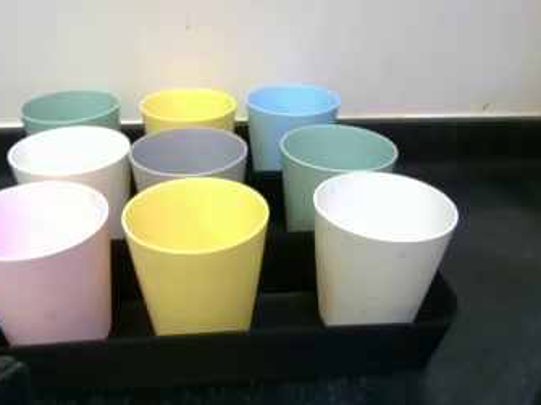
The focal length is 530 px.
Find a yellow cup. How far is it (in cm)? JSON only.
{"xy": [196, 252], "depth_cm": 23.2}
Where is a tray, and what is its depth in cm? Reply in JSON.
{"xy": [217, 354], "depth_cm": 26.7}
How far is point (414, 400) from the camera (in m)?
0.277
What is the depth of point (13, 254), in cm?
28.4
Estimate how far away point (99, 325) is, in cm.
28.6
